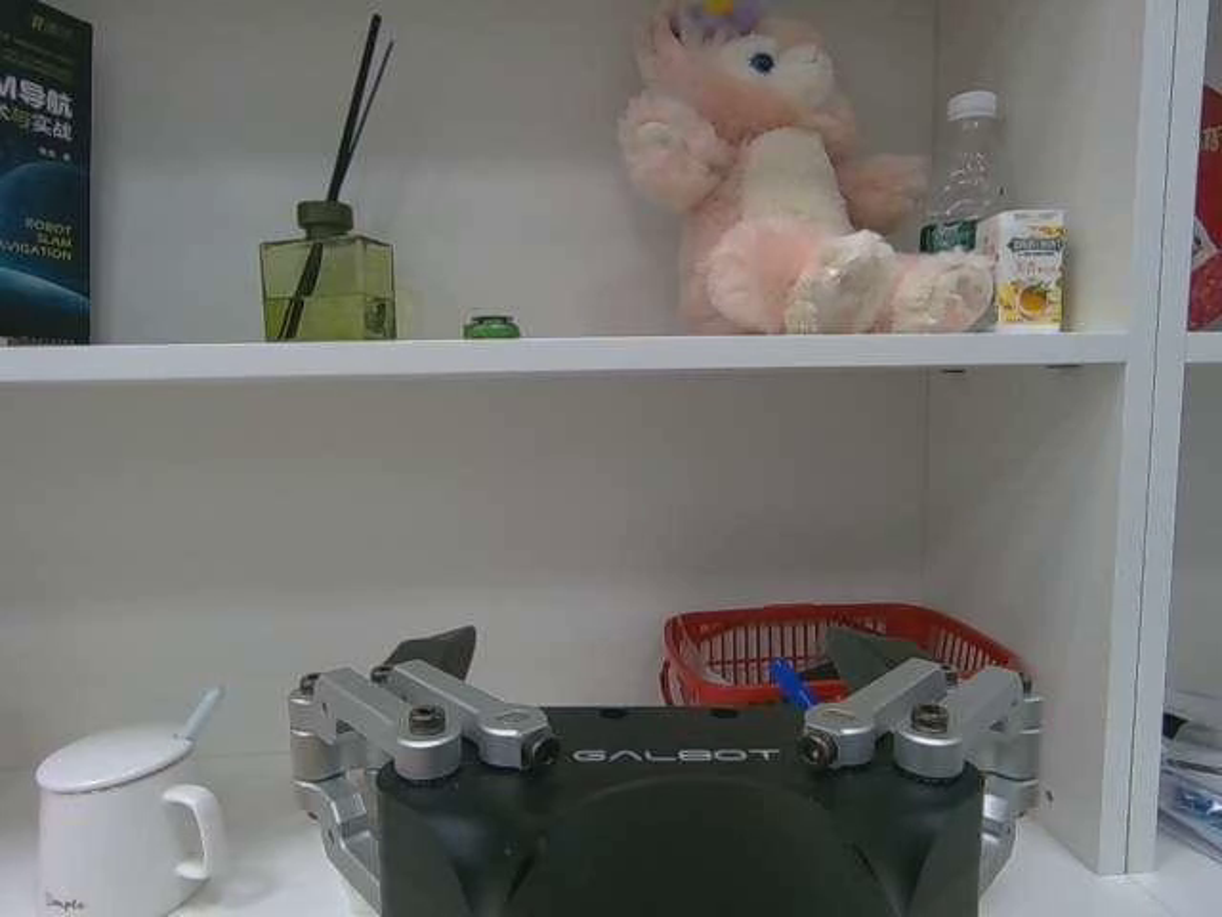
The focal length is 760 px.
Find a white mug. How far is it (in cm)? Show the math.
Position in the image: (115, 812)
Edges: (41, 804), (217, 801)
Apparent size = sqrt((217 - 41)^2 + (804 - 801)^2) = 176 px
Physical size: about 9.9 cm
Distance from the camera = focal length * physical size / apparent size = 760 * 9.9 / 176 = 42.8 cm
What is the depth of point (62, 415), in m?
0.62
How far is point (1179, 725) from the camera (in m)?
0.60
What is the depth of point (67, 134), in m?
0.57
